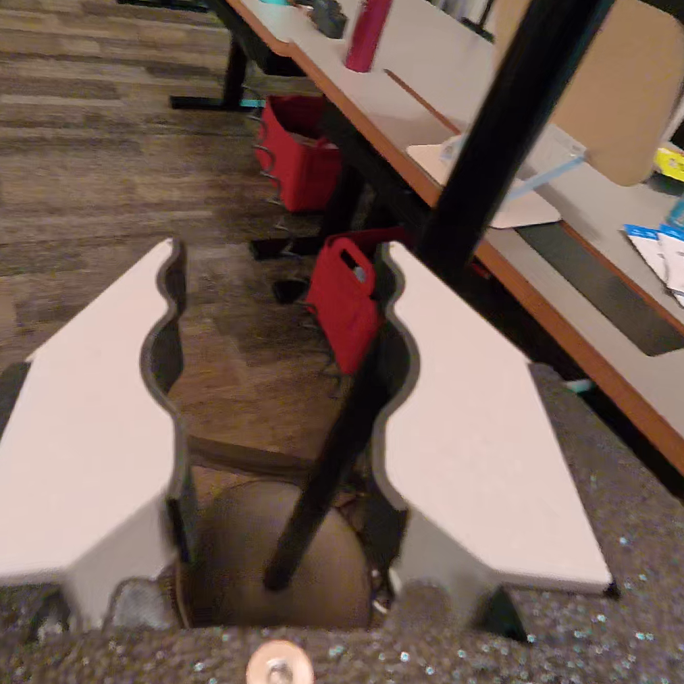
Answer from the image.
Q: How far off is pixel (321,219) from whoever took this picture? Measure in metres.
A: Somewhere near 1.995 m.
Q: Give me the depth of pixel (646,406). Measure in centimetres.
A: It's roughly 63.3 cm from the lens.
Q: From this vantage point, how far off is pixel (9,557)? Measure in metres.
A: Looks like 0.062 m.
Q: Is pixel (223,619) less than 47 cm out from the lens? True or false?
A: False.
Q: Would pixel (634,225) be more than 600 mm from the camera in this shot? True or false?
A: True.
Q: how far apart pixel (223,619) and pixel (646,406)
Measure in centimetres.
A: Somewhere around 75.1 cm.
